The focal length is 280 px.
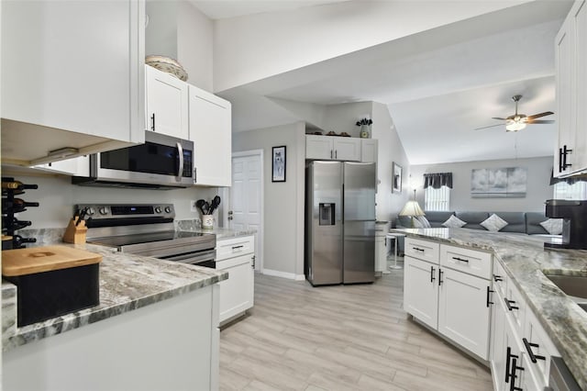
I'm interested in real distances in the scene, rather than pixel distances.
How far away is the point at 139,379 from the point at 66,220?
1.61 m

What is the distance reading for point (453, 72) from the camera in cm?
360

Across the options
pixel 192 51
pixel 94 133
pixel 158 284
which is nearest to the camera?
pixel 94 133

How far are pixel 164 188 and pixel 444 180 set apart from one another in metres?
7.26

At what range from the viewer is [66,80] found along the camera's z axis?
59 cm

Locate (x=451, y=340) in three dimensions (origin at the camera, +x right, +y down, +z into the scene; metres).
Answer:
(1.25, 1.15, 2.23)

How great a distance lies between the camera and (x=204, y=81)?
3.09 metres

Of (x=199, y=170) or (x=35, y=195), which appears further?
(x=199, y=170)

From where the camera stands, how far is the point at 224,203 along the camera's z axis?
4887 mm

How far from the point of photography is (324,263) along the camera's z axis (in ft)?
12.7

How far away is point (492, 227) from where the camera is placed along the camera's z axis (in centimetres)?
653

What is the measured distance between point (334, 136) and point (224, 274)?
343 centimetres

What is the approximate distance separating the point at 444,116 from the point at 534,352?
5.49 metres

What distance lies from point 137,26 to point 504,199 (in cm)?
846

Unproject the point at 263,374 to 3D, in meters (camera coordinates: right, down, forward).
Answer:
(-0.20, 1.21, 1.91)

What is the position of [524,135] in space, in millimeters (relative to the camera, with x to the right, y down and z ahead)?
(4930, -1284, 6035)

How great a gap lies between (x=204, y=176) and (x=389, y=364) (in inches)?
85.5

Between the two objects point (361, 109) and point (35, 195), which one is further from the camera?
point (361, 109)

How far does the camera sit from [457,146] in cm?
677

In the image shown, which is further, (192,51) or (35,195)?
(192,51)

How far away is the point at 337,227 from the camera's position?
154 inches

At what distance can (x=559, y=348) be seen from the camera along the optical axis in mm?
677

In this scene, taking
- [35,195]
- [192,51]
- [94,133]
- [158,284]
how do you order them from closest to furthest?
1. [94,133]
2. [158,284]
3. [35,195]
4. [192,51]
